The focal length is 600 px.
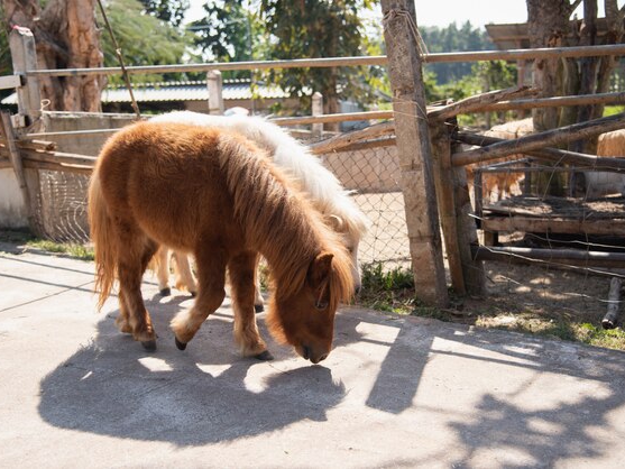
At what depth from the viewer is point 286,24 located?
17.1 metres

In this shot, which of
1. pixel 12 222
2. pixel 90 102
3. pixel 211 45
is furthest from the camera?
pixel 211 45

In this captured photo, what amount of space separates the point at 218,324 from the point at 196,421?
1638mm

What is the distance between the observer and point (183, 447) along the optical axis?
8.87 ft

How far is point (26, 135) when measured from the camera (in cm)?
736

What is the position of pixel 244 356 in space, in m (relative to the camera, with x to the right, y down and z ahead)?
(-0.44, 0.79, 3.88)

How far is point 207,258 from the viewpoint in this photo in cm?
363

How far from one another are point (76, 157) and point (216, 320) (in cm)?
333

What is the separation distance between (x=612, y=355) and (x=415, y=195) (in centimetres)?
173

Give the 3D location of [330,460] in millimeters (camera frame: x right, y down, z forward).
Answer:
(76, 964, 2568)

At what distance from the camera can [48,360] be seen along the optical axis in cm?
382

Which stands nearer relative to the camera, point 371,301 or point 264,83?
point 371,301

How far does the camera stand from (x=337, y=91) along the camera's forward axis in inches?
721

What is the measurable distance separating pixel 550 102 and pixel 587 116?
4011 millimetres

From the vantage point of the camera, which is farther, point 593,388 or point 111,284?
point 111,284

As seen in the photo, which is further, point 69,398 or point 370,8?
point 370,8

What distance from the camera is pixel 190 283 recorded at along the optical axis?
17.5ft

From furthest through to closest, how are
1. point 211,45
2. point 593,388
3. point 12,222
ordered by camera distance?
1. point 211,45
2. point 12,222
3. point 593,388

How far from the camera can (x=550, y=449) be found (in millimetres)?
2632

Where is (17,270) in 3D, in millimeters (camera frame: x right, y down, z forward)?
(-2997, 370, 6061)

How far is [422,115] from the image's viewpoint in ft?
15.1

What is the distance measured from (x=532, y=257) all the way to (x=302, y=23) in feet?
45.2

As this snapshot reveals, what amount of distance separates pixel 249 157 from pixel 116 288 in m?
2.78
